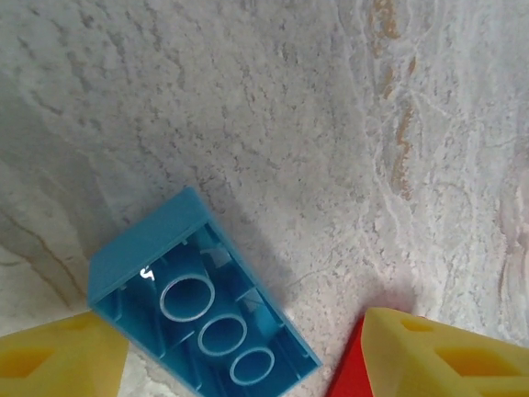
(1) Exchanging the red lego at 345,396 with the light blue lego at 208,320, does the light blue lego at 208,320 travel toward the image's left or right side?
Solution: Right.
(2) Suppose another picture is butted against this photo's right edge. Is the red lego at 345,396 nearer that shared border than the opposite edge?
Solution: Yes.
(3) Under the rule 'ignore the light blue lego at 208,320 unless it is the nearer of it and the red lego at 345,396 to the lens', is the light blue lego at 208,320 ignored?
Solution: No.
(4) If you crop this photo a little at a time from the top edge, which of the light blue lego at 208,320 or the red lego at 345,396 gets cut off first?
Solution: The light blue lego.
